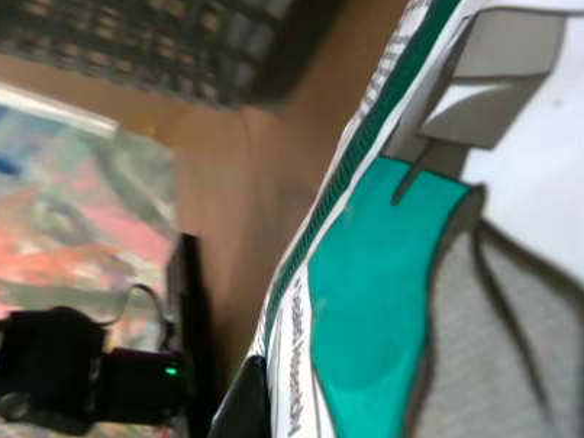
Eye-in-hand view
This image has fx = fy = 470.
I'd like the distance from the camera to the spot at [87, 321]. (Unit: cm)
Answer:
40.0 cm
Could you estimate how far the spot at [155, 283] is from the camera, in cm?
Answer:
113.6 cm
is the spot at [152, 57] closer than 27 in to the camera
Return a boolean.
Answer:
true
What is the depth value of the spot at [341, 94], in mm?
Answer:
354 mm
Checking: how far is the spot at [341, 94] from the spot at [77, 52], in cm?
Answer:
20.8 cm
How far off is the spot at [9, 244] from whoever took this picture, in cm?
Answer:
98.6 cm
